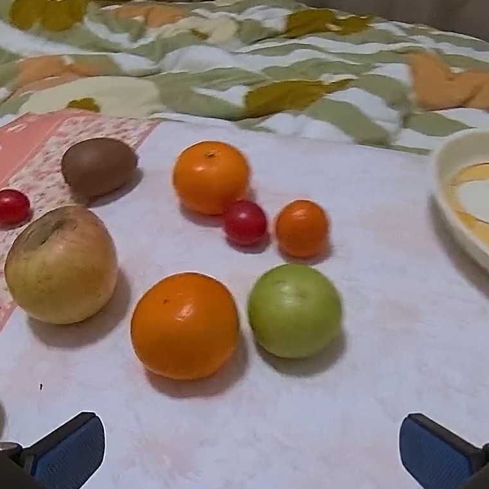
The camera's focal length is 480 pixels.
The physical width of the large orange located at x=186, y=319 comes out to 57 millimetres.
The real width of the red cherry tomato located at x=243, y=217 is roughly 30 millimetres.
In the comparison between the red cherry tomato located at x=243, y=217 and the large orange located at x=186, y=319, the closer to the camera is the large orange.
